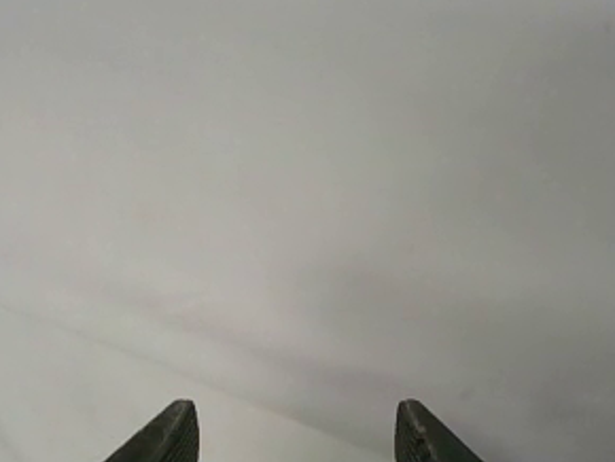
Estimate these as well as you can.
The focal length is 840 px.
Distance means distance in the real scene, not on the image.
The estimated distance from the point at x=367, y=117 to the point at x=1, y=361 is 14.3 cm.
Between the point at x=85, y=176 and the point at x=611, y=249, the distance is 13.3 cm.
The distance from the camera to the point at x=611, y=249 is 15.1 cm.
